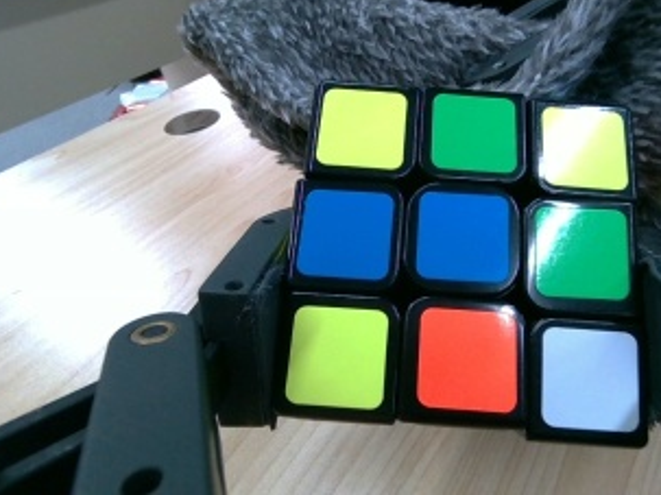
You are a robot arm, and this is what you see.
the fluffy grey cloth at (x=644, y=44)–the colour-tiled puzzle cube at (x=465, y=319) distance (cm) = 7.7
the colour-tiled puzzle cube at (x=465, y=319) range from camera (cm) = 7.8
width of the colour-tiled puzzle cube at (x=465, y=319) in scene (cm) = 5.8
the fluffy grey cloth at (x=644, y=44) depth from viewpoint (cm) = 10.6
